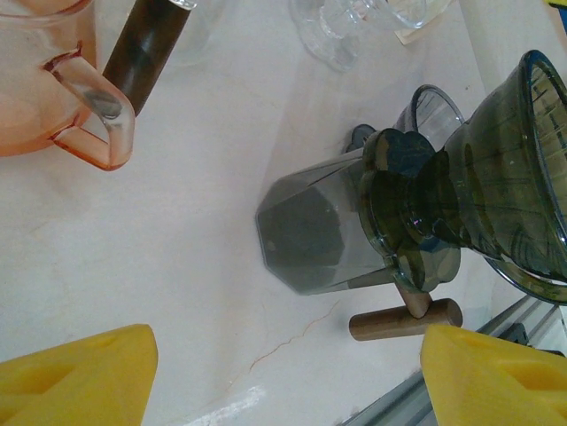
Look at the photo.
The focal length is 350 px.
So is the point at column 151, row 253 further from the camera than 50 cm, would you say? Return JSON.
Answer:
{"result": false}
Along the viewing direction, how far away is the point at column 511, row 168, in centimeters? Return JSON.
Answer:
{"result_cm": 12.2}
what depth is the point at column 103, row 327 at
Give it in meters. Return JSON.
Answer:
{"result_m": 0.174}
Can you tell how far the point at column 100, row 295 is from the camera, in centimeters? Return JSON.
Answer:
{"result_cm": 17.7}
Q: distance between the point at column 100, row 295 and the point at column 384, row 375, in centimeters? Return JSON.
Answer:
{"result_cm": 23.7}
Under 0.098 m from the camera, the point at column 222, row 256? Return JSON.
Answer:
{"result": false}
